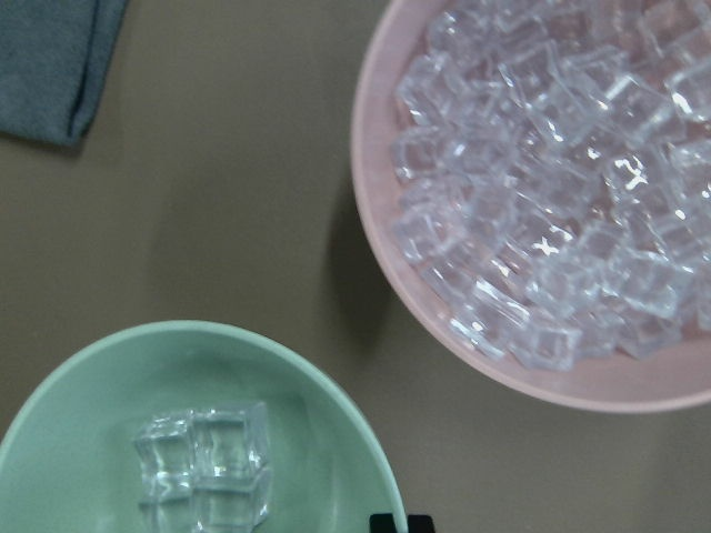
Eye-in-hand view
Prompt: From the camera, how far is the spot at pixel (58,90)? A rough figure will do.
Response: about 28 centimeters

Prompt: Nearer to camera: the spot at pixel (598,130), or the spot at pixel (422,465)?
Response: the spot at pixel (598,130)

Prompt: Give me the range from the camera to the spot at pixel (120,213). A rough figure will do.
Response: about 29 centimeters

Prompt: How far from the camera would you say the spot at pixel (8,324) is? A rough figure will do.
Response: about 30 centimeters

